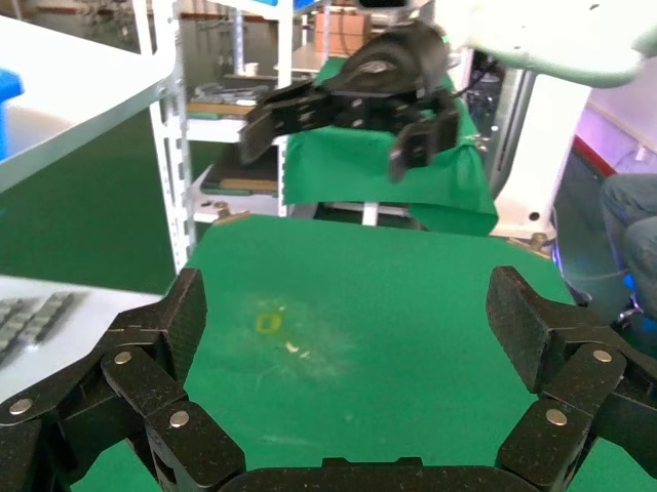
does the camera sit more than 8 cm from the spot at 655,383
yes
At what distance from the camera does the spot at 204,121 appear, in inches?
about 61.3 in
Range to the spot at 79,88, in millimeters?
about 505 mm
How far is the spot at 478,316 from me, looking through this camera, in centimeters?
about 62.6 cm
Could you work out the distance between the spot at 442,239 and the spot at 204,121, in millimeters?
about 1081 mm
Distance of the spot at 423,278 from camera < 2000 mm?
yes
